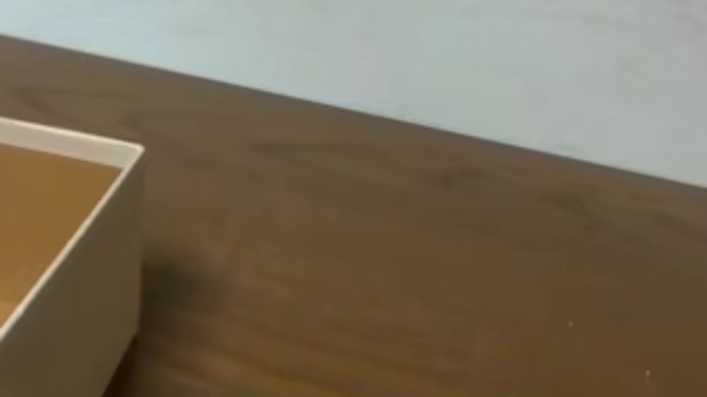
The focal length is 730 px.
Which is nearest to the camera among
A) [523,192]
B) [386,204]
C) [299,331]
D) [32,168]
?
[32,168]

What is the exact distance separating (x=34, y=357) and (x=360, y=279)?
230mm

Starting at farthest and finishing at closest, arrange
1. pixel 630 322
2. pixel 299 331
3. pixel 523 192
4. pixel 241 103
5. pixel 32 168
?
pixel 241 103 > pixel 523 192 > pixel 630 322 > pixel 299 331 > pixel 32 168

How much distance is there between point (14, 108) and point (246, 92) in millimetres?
189

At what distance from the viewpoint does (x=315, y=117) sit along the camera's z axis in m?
0.600

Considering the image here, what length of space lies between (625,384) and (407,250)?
0.468 ft

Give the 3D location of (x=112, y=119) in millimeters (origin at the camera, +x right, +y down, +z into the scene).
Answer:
(-182, -60, 533)

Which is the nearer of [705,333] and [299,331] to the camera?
[299,331]

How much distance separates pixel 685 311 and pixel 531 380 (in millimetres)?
139

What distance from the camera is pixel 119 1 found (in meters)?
0.597

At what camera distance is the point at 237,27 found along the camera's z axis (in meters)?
0.594

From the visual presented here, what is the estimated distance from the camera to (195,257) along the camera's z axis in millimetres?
409

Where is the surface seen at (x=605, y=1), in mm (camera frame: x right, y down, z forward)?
(185, -146, 550)

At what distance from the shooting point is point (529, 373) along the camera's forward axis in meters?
0.379

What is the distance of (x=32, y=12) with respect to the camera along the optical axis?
0.615m

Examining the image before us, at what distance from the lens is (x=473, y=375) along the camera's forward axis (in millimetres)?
369

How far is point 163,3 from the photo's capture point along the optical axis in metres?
0.593

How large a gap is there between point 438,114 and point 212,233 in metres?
0.250

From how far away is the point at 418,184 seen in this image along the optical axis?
533 millimetres

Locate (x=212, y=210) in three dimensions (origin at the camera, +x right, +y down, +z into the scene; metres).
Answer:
(-0.090, 0.008, 0.454)

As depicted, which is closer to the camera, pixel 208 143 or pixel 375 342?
pixel 375 342

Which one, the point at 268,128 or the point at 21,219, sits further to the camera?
the point at 268,128

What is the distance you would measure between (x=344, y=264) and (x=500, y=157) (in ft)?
0.718
